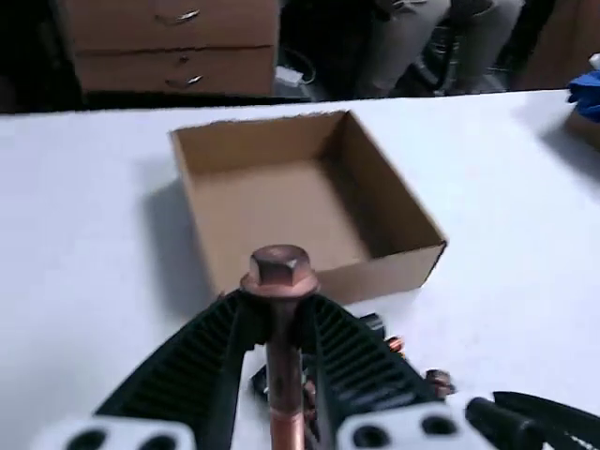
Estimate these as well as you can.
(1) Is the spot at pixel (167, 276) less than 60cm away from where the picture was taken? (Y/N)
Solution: Y
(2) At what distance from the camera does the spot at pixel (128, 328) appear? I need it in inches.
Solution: 9.9in
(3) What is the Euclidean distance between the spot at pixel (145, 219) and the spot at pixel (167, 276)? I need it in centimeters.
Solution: 4.9cm
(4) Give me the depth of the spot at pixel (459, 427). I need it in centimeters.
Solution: 7.0cm
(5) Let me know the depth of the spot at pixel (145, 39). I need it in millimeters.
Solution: 963mm
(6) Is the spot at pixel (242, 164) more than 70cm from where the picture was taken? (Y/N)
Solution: N
